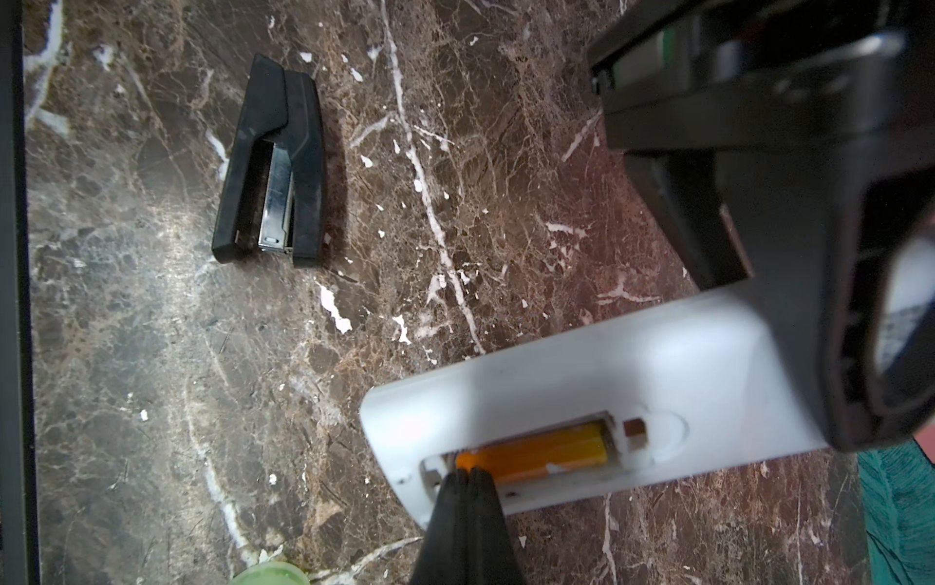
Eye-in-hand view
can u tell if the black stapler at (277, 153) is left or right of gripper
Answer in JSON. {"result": "left"}
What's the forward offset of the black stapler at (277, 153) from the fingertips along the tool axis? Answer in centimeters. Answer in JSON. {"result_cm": 13.3}
